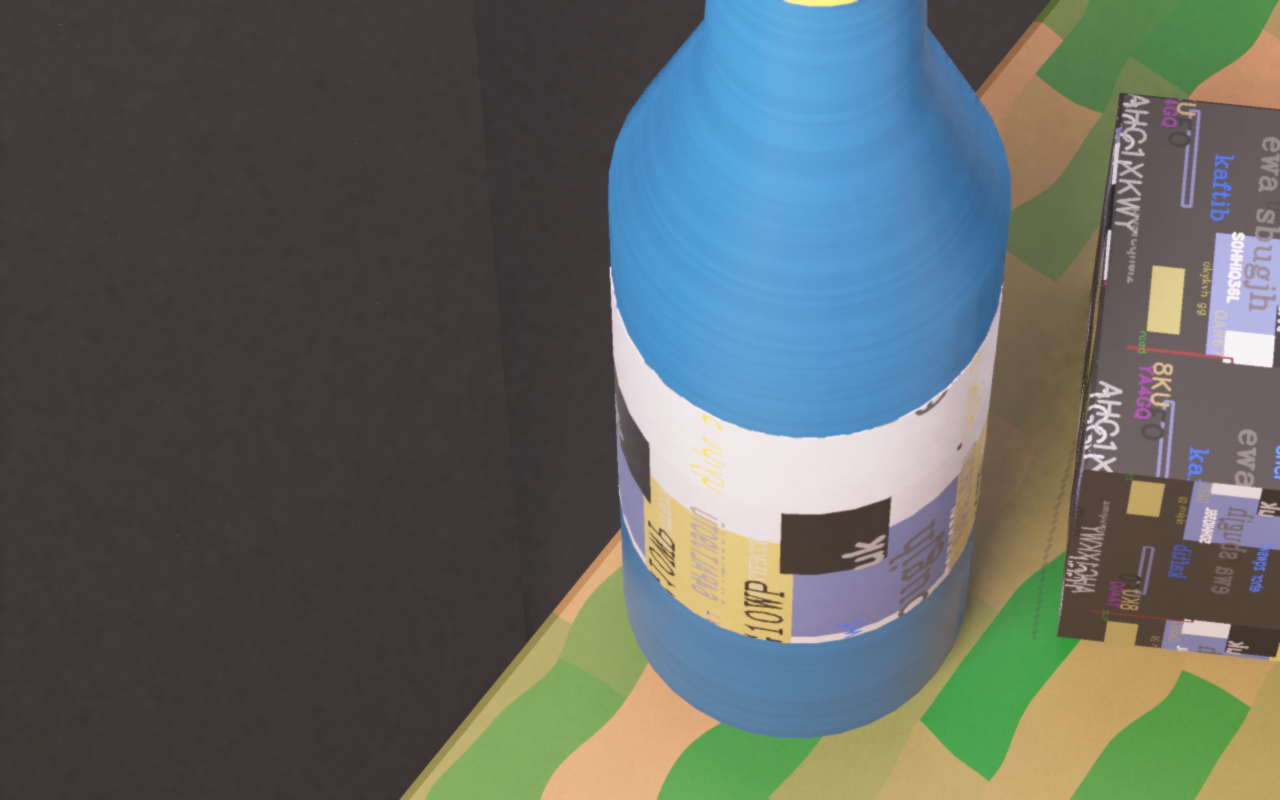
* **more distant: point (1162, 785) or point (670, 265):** Point (1162, 785).
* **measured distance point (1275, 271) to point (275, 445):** 64 cm.
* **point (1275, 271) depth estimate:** 79 cm.
